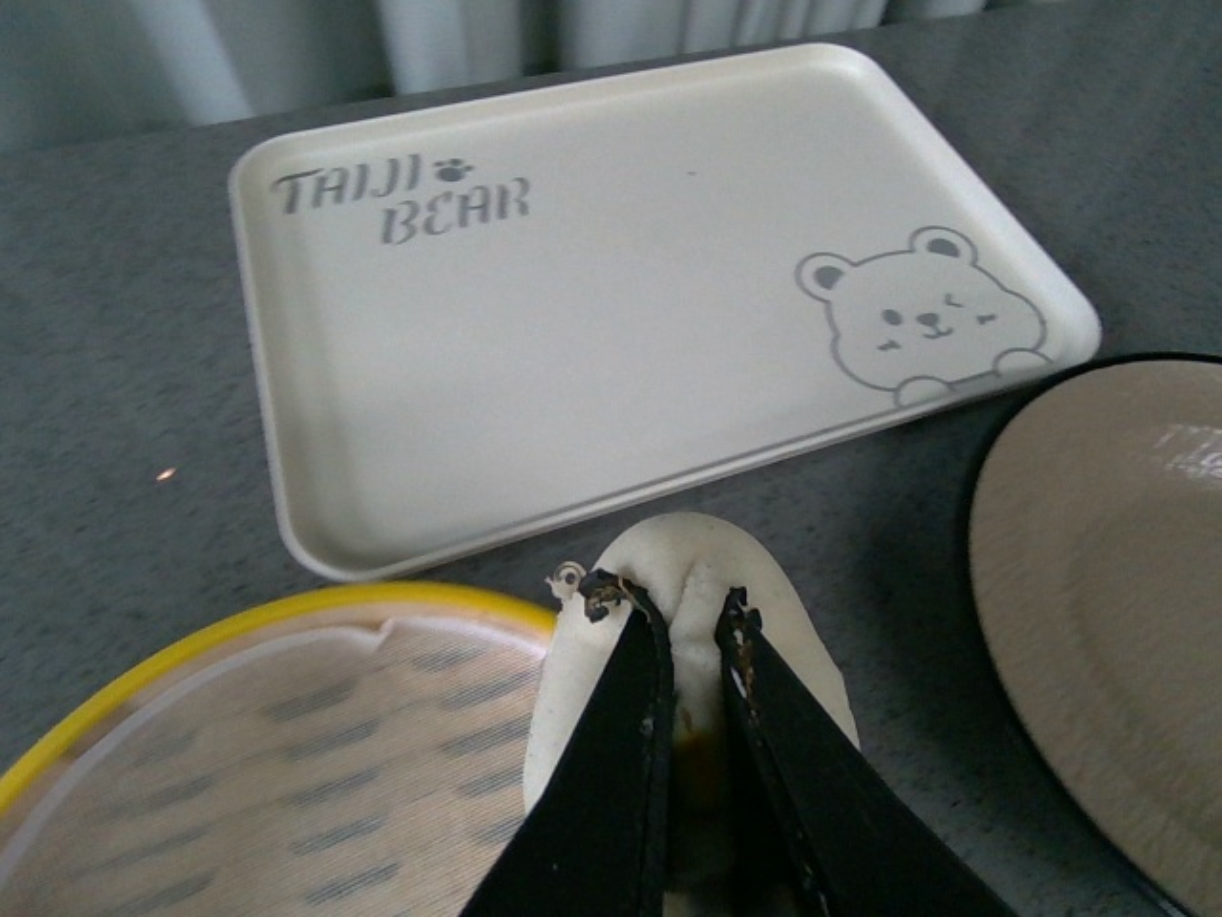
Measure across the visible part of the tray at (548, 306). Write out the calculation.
Physical size ≈ 39.4 cm
Opposite edges: (257, 370), (1022, 231)
Size in the image = √((1022 − 257)² + (370 − 231)²) = 778 px
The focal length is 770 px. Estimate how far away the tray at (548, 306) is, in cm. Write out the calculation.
Depth = focal length × physical size / size in the image = 770 × 39.4 / 778 = 39.0 cm
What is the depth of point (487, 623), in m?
0.229
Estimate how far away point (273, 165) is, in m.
0.415
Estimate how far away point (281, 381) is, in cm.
33.5
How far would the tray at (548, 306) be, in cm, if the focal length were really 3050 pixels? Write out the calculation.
Depth = focal length × physical size / size in the image = 3050 × 39.4 / 778 = 154.5 cm
